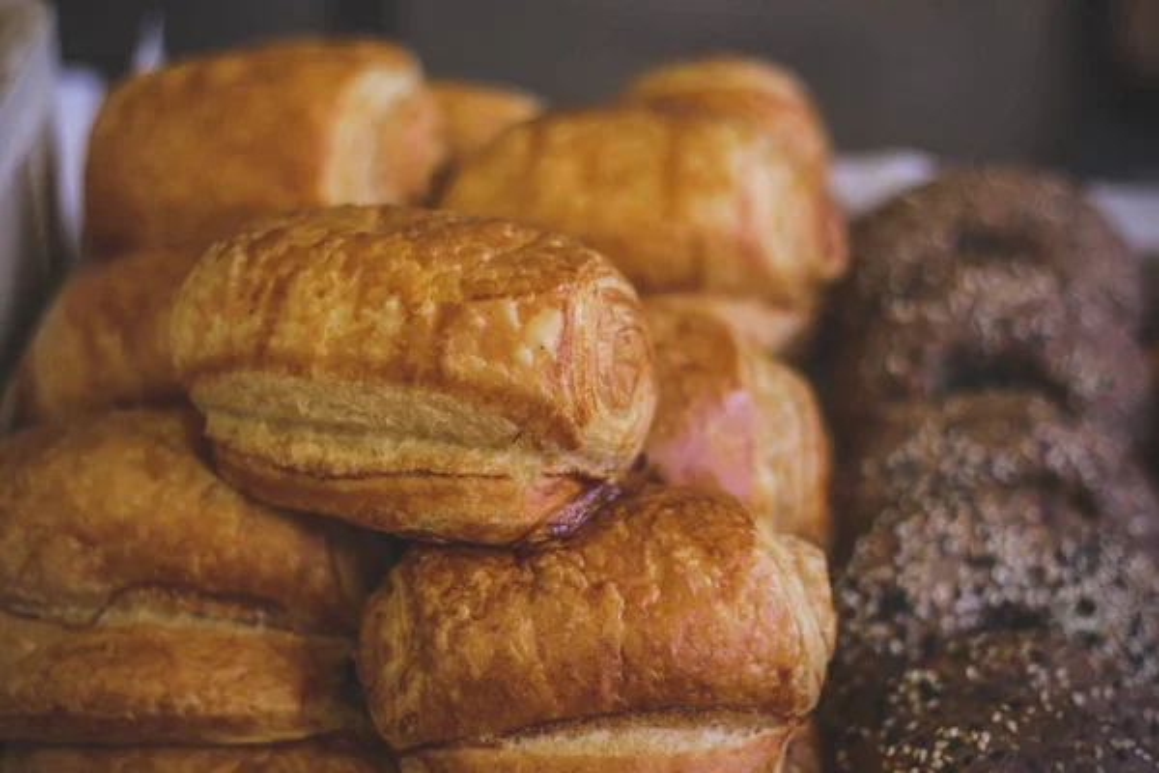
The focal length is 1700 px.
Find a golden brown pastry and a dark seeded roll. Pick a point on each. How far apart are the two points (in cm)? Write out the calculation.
Golden brown pastry: at (416, 370), depth ≈ 35.9 cm
Dark seeded roll: at (995, 346), depth ≈ 50.8 cm
Offset across the image ≈ 15.9 cm
Depth offset = 50.8 − 35.9 = 14.9 cm
Distance = √(offset across the image² + depth offset²) = √(15.9² + 14.9²) = 21.8 cm
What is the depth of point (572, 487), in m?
0.370
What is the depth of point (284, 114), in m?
0.456
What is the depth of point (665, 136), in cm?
46.2
